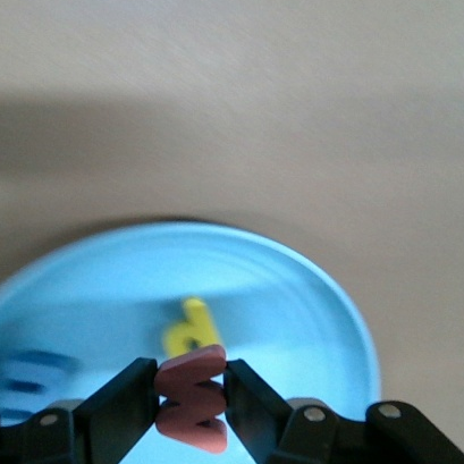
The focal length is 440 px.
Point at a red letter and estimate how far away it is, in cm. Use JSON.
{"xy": [191, 401], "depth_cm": 14.2}
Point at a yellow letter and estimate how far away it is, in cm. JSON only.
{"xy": [186, 327], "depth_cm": 19.6}
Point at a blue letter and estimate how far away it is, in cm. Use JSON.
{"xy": [30, 384], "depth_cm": 18.8}
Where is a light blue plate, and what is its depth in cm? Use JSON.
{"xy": [298, 312], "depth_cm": 21.1}
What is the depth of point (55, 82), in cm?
16.8
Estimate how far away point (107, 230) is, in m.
0.186
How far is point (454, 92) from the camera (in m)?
0.209
